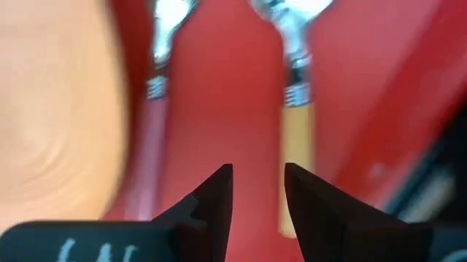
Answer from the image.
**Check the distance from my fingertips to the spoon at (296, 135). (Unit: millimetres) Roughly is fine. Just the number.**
30

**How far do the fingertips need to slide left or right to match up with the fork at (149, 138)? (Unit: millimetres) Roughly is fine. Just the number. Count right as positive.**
-58

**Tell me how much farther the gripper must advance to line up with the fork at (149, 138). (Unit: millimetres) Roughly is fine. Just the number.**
24

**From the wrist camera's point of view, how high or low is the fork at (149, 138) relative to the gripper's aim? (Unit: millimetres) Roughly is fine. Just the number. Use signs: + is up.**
7

